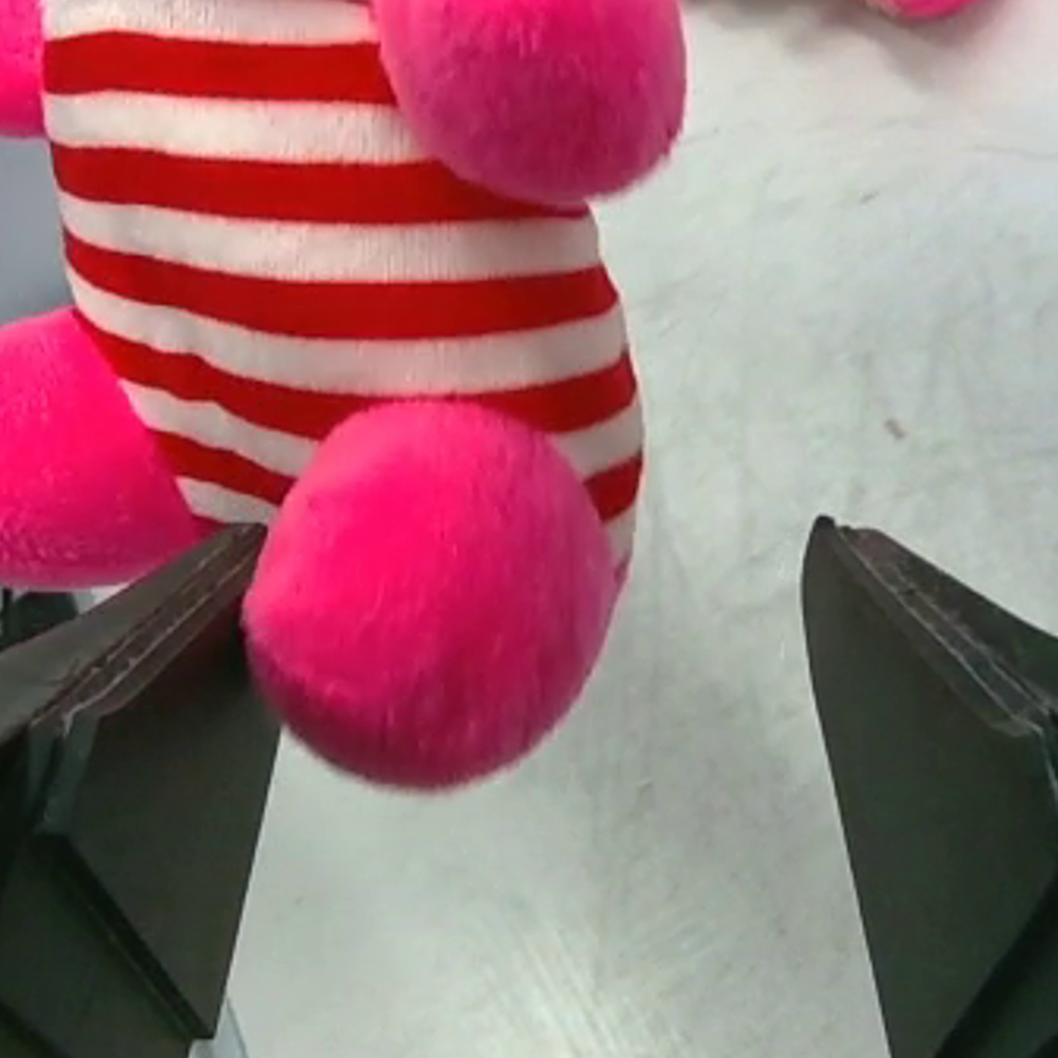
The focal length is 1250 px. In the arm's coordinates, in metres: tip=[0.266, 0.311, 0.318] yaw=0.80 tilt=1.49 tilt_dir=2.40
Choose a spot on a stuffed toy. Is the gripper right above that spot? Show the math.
Stuffed toy: at (338, 42)
Going straight down, the gripper lands at: (526, 532)
Gap right in the picture ≈ 0.001 m
Gap up in the picture ≈ 0.032 m
Picture right, in the arm's axes = (cos(yaw), sin(yaw)) = (cos(0.80), sin(0.80)) = (0.697, 0.717)
Picture up, in the arm's axes = (-sin(yaw), cos(yaw)) = (-0.717, 0.697)
Move = gap right × picture right + gap up × picture up = 0.001 × (0.697, 0.717) + 0.032 × (-0.717, 0.697) = (-0.022, 0.023) m
Goal = tip + move = (0.266, 0.311) + (-0.022, 0.023) = (0.244, 0.334) m
Length of the move = √((-0.022)² + 0.023²) = 0.032 m
Lined up (within 0.02 m)? 0.032 ≥ 0.02, so no
